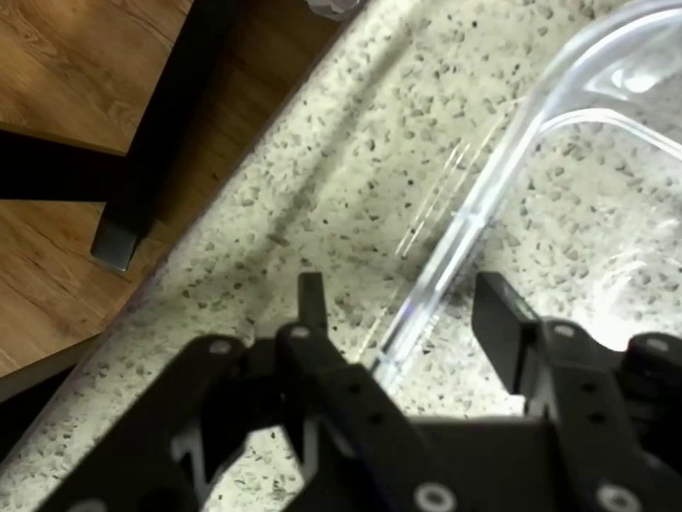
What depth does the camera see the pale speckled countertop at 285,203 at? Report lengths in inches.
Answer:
7.4 inches from the camera.
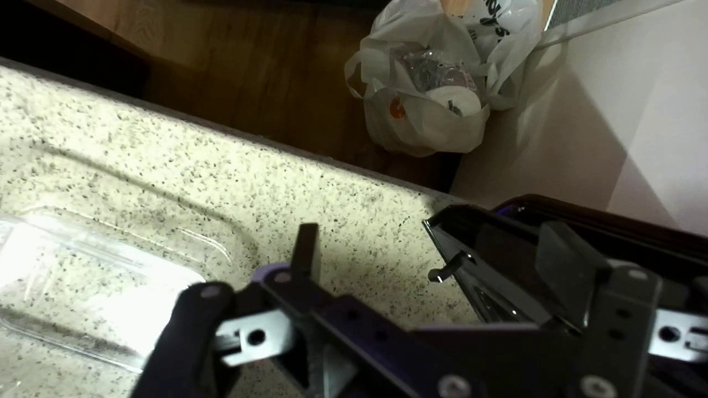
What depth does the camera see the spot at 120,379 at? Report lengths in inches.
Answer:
13.6 inches from the camera.
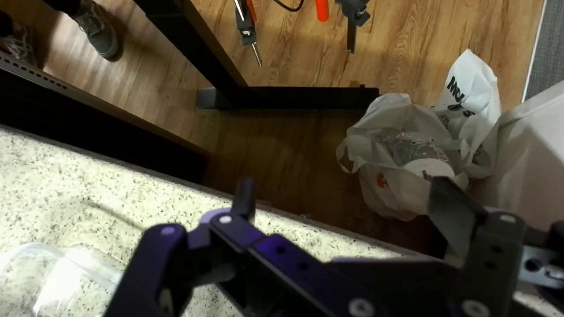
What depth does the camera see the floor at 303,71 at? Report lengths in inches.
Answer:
49.8 inches from the camera.
